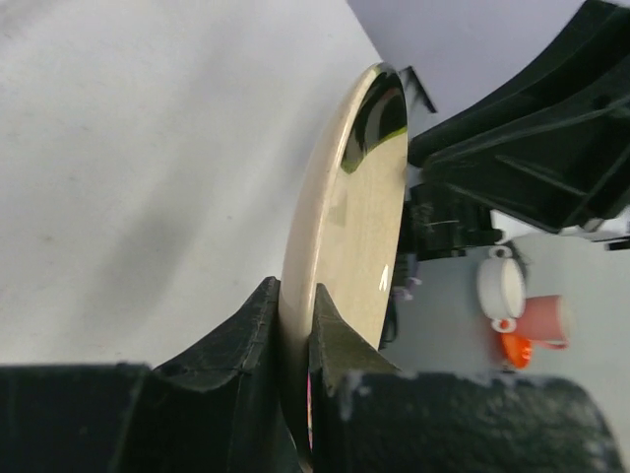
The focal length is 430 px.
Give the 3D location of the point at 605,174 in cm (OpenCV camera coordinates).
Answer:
(13.4, -2.8, 19.7)

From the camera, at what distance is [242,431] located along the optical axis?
0.055 m

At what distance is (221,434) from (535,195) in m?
0.201

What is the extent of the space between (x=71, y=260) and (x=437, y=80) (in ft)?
1.934

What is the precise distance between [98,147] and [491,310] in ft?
2.206

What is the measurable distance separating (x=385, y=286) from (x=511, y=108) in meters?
0.111

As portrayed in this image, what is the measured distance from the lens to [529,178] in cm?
20.2

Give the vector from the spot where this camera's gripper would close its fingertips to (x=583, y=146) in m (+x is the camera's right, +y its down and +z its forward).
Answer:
(0.129, -0.060, 0.044)

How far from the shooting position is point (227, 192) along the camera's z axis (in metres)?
0.379

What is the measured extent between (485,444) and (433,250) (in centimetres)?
41.3

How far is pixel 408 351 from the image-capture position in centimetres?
55.9

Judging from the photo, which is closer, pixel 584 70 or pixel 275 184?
pixel 584 70

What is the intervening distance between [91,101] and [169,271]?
13.3cm

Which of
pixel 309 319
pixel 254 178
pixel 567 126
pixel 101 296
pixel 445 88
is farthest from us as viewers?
pixel 445 88

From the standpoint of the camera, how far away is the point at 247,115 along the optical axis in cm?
40.9

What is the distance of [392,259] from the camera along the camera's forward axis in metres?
0.230

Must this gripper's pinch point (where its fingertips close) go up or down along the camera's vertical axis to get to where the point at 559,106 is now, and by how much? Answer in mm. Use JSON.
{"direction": "up", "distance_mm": 76}

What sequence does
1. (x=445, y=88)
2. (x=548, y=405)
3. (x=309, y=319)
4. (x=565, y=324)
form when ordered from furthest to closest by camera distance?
(x=565, y=324) > (x=445, y=88) > (x=309, y=319) > (x=548, y=405)

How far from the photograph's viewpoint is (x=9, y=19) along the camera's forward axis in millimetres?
267

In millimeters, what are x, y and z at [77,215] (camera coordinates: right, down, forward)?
(-159, -14, 281)

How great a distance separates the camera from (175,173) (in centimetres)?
34.1

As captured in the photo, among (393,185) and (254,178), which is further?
(254,178)

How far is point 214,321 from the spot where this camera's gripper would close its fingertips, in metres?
0.220

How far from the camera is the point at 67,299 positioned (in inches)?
10.65

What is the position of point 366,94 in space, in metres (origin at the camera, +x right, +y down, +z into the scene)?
(0.017, -0.047, 0.141)

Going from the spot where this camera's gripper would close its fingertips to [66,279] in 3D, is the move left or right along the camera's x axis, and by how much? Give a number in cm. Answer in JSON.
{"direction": "left", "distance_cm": 15.4}

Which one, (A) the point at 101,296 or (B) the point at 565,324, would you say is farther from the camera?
(B) the point at 565,324
